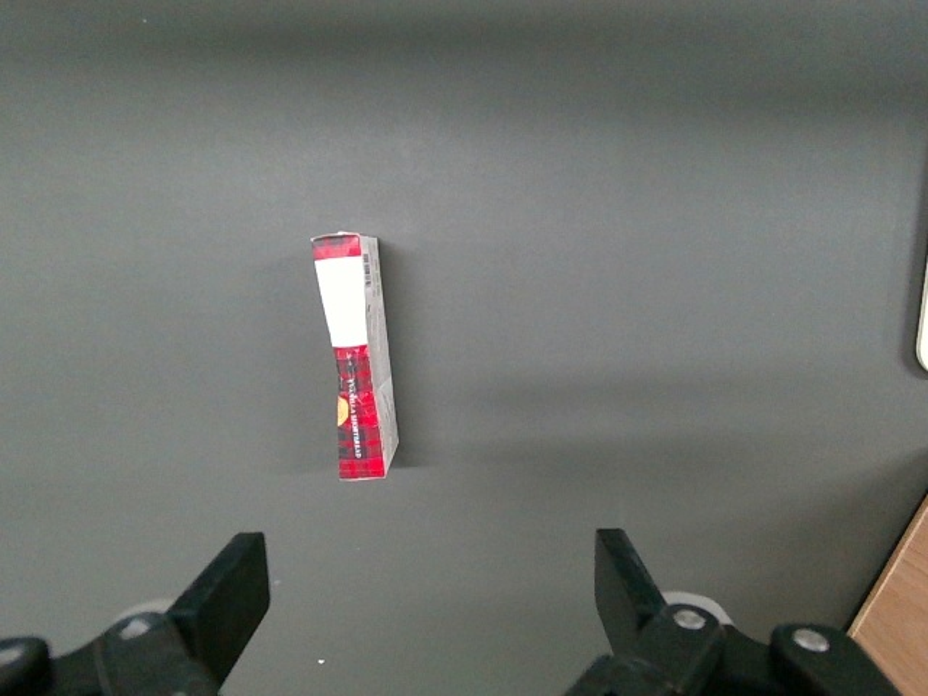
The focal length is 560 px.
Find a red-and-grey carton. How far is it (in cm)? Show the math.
Position in the image: (357, 357)
Opposite edges: (343, 232), (370, 478)
Size in the image = √((370 - 343)² + (478 - 232)²) = 247 px
True size ≈ 21.2 cm
Distance = focal length · true size / size in the image = 560 · 21.2 / 247 = 48.1 cm
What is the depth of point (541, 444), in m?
0.551
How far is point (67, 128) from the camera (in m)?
0.489
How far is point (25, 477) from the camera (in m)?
0.554
